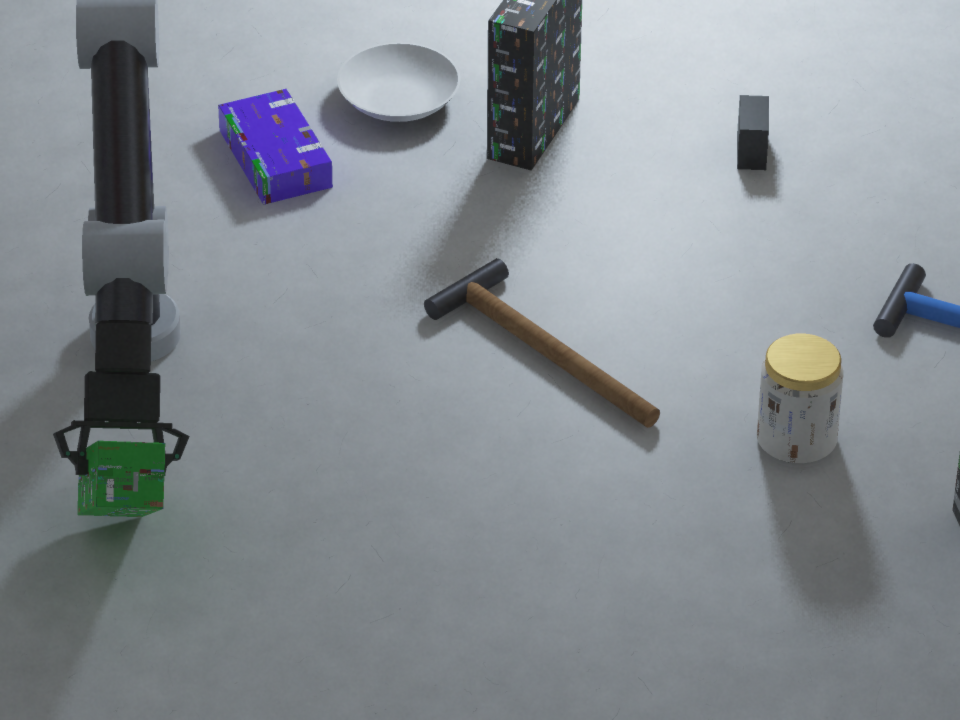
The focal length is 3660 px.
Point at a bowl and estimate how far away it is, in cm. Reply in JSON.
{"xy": [398, 81], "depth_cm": 455.9}
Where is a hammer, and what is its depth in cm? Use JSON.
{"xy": [536, 337], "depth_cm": 416.2}
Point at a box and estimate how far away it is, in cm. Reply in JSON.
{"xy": [531, 76], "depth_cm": 433.8}
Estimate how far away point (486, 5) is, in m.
4.689
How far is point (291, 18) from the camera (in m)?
4.666
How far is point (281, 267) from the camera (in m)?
4.289
